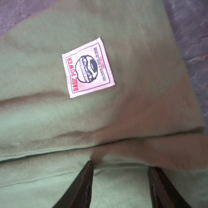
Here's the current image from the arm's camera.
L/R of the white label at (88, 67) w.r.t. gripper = left
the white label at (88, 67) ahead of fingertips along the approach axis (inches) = 1.7
